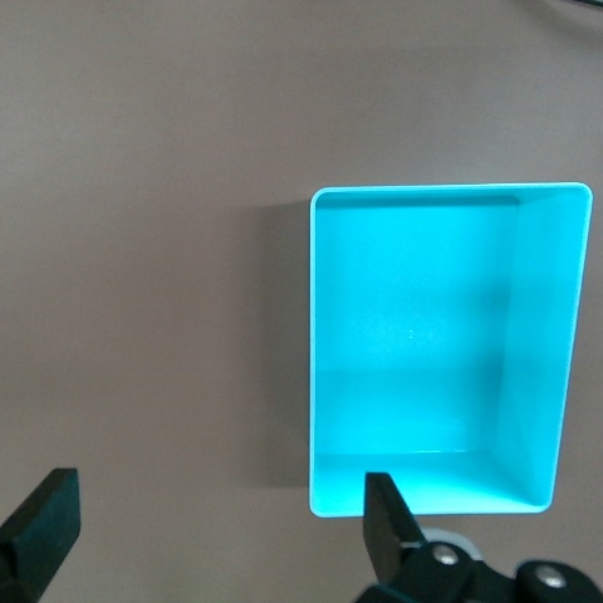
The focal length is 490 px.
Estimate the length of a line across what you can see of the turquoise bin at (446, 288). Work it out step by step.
Real size: about 25.2 cm
Edge pixels: (310, 350), (570, 350)
Size in pixels = 570 - 310 = 260 px
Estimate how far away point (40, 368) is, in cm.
55.4
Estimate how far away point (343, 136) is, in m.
0.495
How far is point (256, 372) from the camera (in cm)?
55.3
